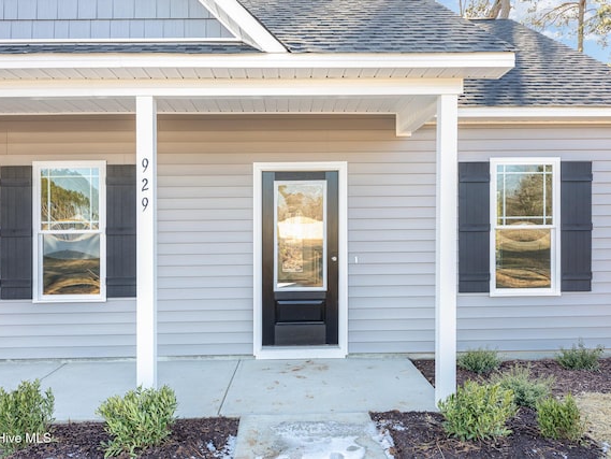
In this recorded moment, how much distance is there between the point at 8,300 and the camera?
463cm

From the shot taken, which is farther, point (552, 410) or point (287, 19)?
point (287, 19)

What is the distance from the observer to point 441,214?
344 cm

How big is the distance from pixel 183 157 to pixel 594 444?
14.1 feet

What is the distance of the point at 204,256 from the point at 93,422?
1.95 metres

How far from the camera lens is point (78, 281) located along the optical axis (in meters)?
4.73

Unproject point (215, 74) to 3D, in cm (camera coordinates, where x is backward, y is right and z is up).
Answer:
(-333, -69, 118)

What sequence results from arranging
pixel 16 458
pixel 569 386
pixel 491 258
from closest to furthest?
pixel 16 458 → pixel 569 386 → pixel 491 258

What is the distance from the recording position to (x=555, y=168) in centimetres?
493

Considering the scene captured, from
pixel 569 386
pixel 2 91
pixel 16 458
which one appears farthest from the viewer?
pixel 569 386

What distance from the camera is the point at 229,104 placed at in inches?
169

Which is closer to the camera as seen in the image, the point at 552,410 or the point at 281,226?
the point at 552,410

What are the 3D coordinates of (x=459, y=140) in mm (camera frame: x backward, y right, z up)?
(-4880, 1692, 983)

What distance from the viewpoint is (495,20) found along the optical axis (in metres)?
6.87

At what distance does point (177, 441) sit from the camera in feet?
9.52

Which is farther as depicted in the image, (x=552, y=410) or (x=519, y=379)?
(x=519, y=379)

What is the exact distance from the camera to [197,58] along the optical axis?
10.5 ft

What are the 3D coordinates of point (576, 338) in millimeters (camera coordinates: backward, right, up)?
(-4959, 3013, -1208)

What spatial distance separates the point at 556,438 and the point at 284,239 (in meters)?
2.99

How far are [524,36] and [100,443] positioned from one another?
706cm

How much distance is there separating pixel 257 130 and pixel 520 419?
3.57m

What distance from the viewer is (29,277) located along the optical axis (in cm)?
460

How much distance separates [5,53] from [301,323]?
3.56m
